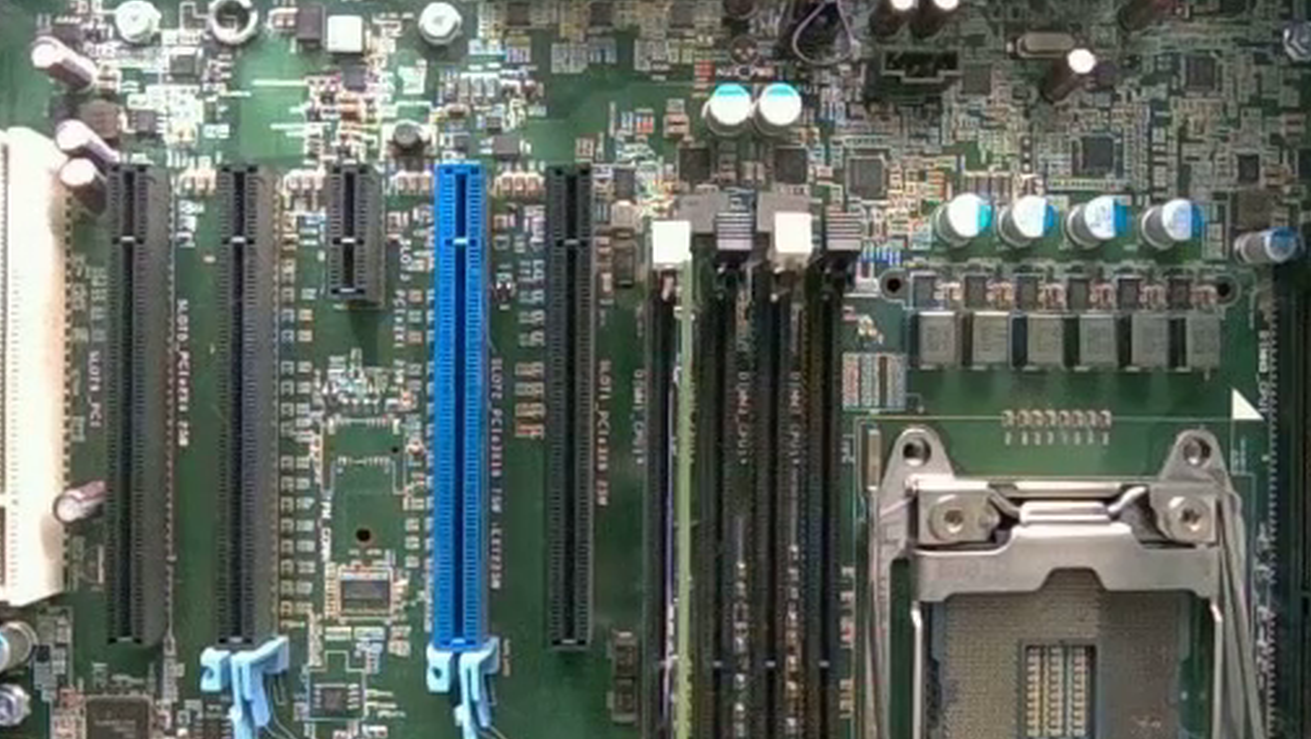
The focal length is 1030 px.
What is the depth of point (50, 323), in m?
0.192
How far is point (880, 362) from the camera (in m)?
0.201
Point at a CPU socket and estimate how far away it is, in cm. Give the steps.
Position in the image: (1057, 641)
Edge pixels: (864, 689), (1255, 689)
Size in pixels = 1255 - 864 = 391 px
True size ≈ 7.8 cm
Distance from the camera = focal length · true size / size in pixels = 1030 · 7.8 / 391 = 20.5 cm
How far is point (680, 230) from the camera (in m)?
0.182
